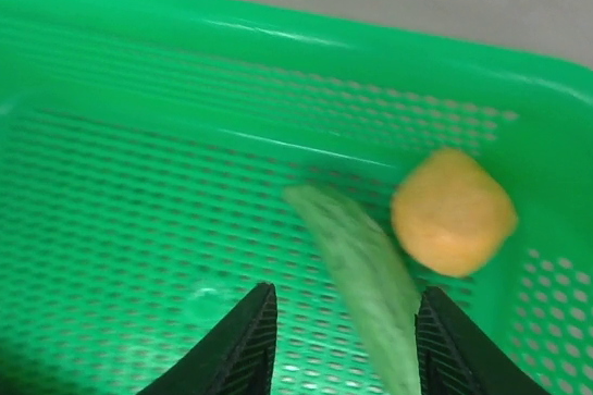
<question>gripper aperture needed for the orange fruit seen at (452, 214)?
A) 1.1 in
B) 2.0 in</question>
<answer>B) 2.0 in</answer>
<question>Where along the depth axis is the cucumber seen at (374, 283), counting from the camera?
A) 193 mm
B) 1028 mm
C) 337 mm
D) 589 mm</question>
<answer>A) 193 mm</answer>
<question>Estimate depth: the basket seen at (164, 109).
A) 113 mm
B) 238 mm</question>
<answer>B) 238 mm</answer>
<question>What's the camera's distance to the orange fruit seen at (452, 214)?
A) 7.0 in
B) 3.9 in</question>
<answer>A) 7.0 in</answer>
